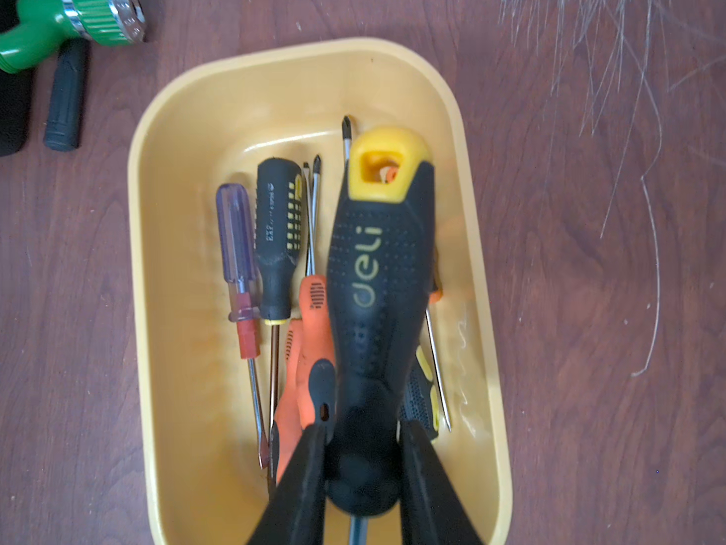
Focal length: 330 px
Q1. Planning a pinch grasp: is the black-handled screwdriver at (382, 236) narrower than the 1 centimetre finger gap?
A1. no

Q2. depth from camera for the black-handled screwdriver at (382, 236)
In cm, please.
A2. 8.4 centimetres

